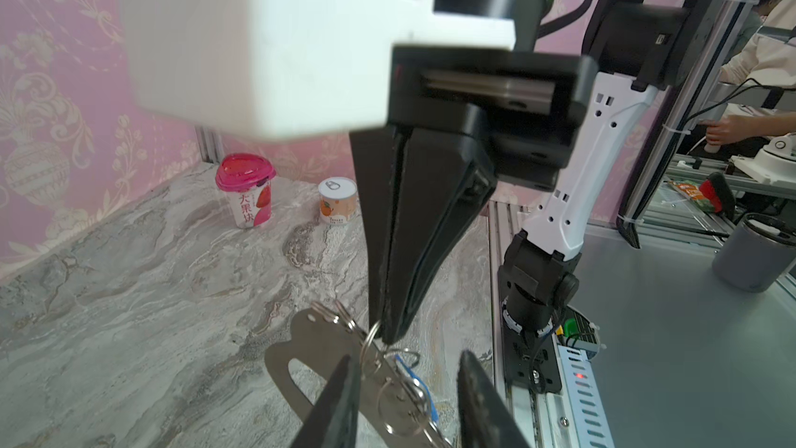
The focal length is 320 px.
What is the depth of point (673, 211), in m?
0.788
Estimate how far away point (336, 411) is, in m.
0.071
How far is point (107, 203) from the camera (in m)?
0.613
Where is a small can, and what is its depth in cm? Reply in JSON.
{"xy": [338, 206], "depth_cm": 61.3}
